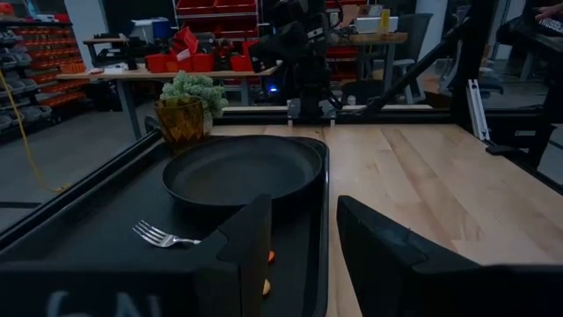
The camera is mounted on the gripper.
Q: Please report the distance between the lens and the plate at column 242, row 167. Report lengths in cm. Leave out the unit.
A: 51.3
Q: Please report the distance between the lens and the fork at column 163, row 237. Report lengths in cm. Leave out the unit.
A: 35.1
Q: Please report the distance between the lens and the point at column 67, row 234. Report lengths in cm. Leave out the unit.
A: 36.5
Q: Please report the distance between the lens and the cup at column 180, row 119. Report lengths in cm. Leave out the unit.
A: 54.5
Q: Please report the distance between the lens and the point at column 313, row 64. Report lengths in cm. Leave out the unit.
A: 66.0
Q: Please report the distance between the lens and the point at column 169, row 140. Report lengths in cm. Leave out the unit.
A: 56.3
